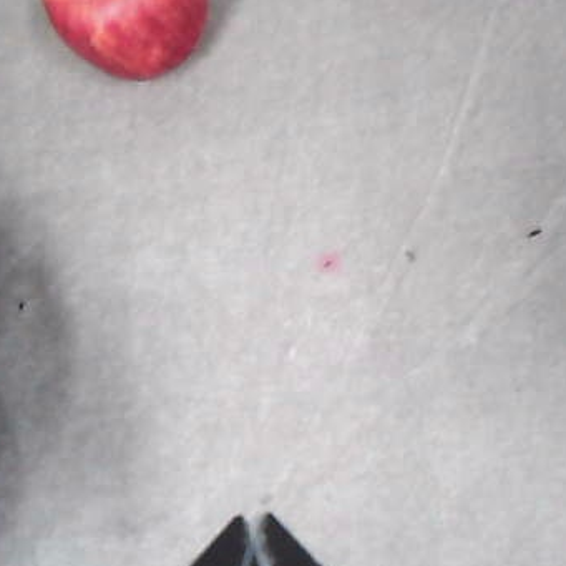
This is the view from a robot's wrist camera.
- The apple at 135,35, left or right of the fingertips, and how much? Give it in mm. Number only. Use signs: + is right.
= -55
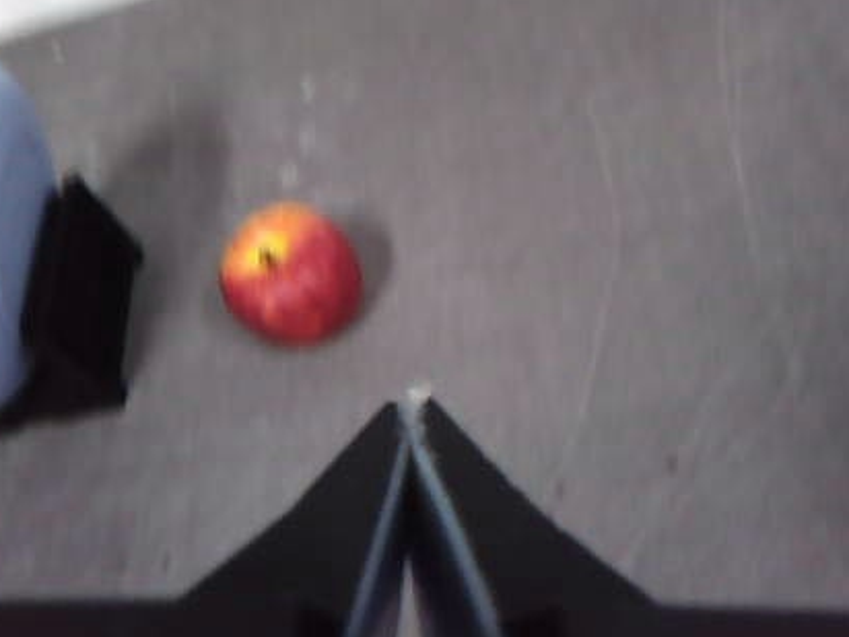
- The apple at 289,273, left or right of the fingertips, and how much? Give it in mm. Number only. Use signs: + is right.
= -64
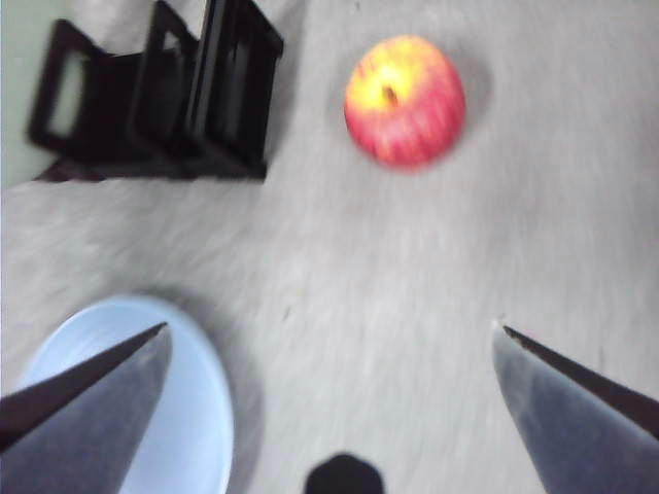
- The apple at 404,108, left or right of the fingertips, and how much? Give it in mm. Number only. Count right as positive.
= 39
